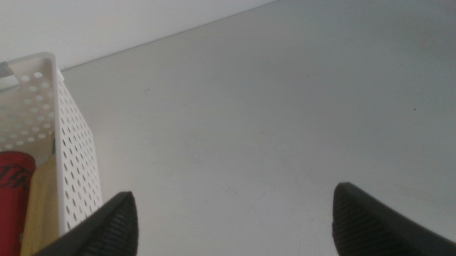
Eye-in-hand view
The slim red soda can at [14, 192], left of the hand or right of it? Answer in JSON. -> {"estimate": "left"}
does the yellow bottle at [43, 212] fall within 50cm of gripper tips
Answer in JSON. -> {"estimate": true}
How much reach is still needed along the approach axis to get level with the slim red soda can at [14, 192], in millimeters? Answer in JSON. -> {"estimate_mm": 219}
